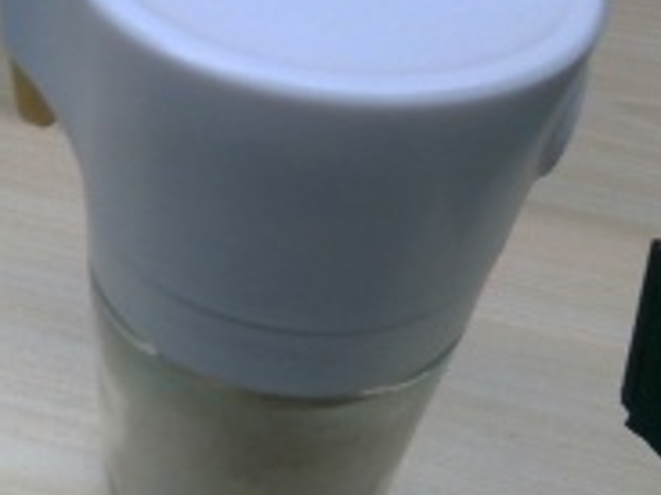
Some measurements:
- In three-dimensional space, how far apart are the spot at [30, 254] and the spot at [251, 171]?
- About 0.161 m
- Checking: how far is the spot at [153, 92] from my camera right now?
- About 0.077 m
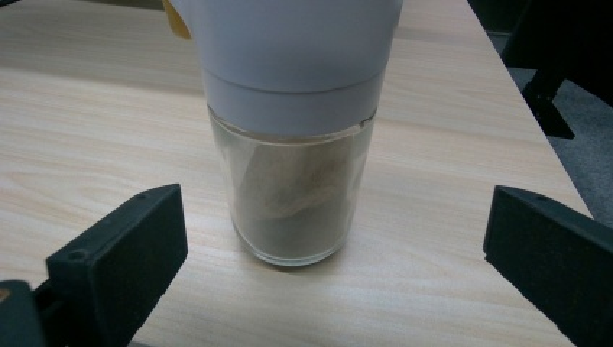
- In three-dimensional space, how far apart are the spot at [391, 279] and the spot at [20, 153]?
- About 0.241 m
- Checking: how far is the spot at [324, 240] from my camera right now?
- About 0.132 m
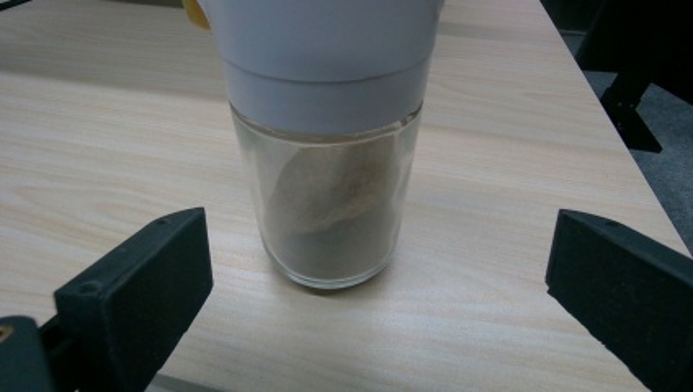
- In three-dimensional space, how far apart are the spot at [424, 281] and the spot at [221, 283]?
- About 0.087 m
- Checking: how far is the spot at [424, 281] from my camera right now?
- About 0.155 m
